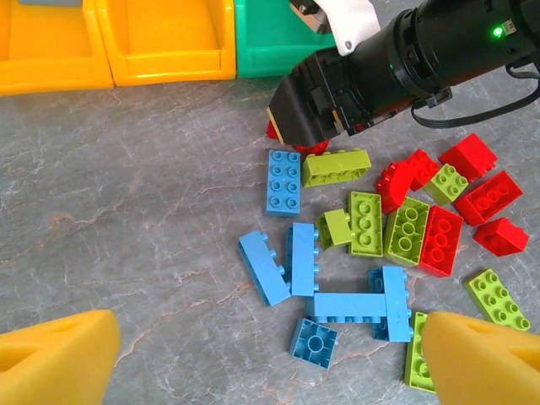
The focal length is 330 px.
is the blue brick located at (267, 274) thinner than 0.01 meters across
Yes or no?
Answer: No.
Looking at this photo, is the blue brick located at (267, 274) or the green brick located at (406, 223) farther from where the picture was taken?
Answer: That's the green brick.
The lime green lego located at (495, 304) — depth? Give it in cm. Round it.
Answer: It's roughly 32 centimeters from the lens.
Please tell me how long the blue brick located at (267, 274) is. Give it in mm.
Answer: Somewhere around 63 millimeters.
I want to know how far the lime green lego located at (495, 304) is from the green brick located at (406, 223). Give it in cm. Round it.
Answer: roughly 12 centimeters
